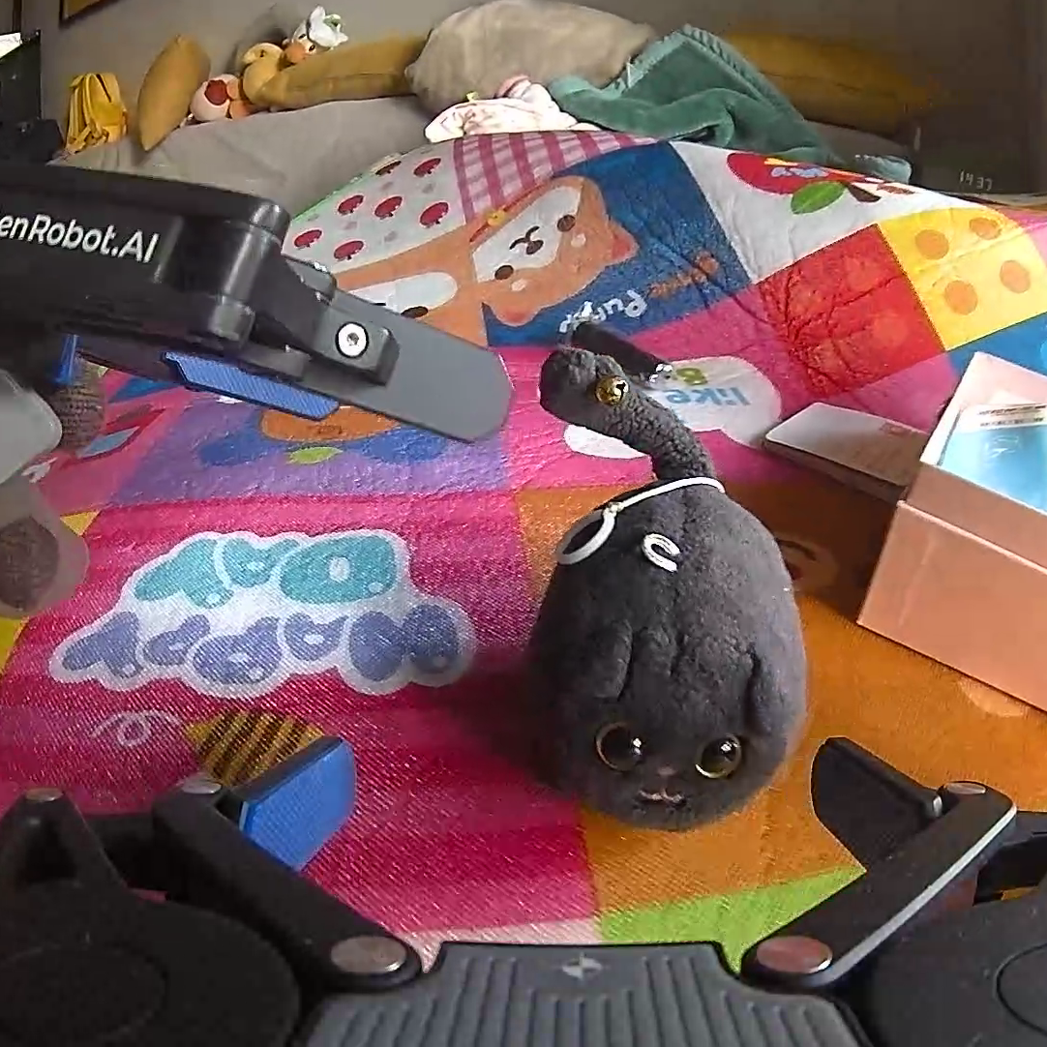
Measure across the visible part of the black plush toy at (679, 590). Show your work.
True size ~ 5.6 cm
Opposite edges: (549, 586), (792, 595)
Size in the image = sqrt((792 - 549)**2 + (595 - 586)**2) = 243 px
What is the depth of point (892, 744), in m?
0.207
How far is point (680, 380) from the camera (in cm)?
44.2
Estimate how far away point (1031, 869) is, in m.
0.071
